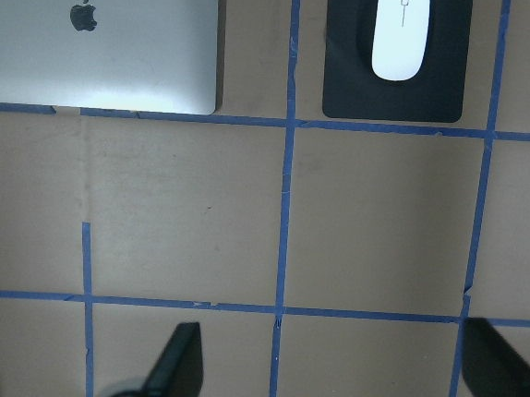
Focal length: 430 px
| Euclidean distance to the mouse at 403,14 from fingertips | 401 mm |
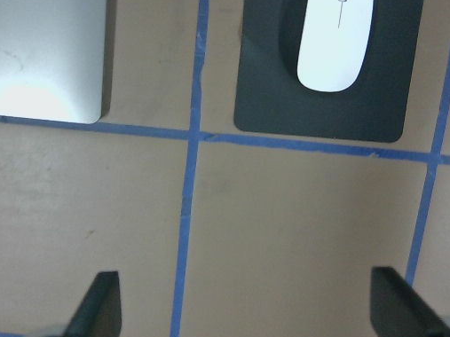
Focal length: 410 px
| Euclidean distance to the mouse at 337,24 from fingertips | 269 mm |
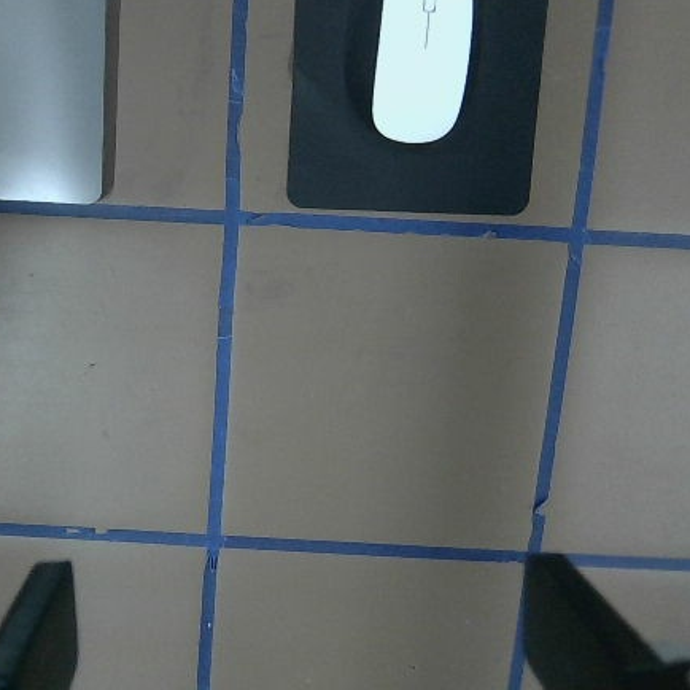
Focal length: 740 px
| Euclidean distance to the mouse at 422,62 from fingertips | 390 mm |
